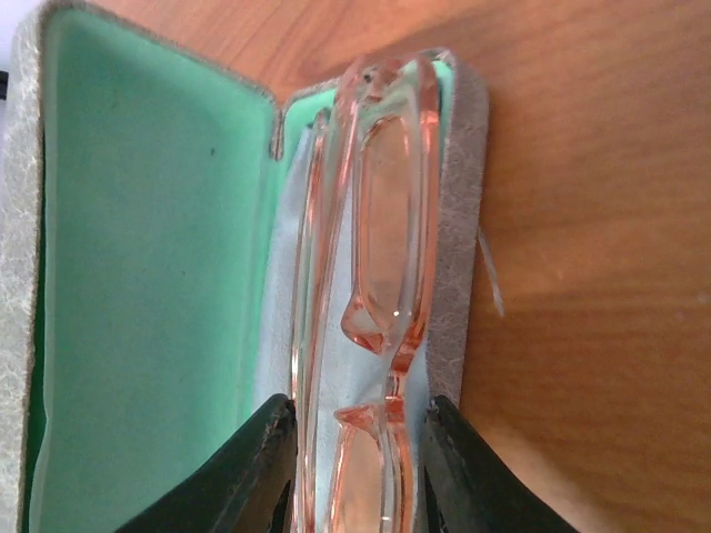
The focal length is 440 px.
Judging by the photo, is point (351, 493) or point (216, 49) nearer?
point (351, 493)

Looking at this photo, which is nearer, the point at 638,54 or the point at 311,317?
the point at 638,54

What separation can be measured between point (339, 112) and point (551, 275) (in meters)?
0.07

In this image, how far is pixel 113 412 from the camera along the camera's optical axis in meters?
0.12

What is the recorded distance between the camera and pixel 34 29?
0.10 m

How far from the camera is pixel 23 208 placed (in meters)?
0.10

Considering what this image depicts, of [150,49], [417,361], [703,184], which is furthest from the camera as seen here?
[150,49]

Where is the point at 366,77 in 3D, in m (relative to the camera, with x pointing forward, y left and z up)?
(0.108, -0.003, 0.047)

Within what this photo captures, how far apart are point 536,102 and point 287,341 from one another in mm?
87

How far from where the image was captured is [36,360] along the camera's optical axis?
10.1 centimetres

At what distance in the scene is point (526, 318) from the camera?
0.313ft

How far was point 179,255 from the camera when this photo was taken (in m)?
0.13

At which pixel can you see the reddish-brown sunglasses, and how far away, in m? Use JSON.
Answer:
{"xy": [383, 223], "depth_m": 0.105}

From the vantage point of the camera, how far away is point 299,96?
0.458ft

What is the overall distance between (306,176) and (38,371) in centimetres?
8.3

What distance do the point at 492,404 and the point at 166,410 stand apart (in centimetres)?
9.3

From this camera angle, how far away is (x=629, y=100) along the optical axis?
0.272 ft

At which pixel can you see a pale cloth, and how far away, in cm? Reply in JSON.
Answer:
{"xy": [276, 371], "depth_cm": 12.5}

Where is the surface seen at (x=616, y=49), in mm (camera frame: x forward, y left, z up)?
(85, -52, 42)
